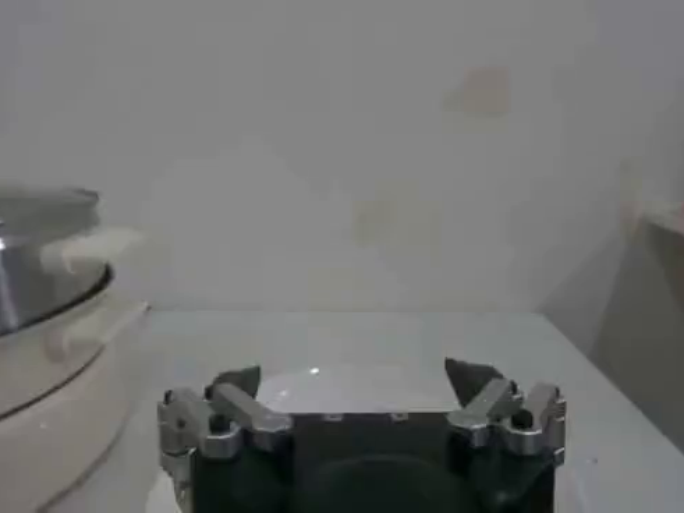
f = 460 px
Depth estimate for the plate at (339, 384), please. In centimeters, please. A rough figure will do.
Looks like 48 centimeters.
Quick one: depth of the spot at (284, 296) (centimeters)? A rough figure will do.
About 73 centimeters.
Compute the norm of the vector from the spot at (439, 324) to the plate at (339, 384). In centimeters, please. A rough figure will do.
About 24 centimeters, straight-line.
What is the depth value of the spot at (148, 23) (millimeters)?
The depth is 635 millimeters.
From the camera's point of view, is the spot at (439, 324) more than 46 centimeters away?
yes
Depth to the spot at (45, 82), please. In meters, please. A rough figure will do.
The camera is 0.66 meters from the spot at (45, 82).
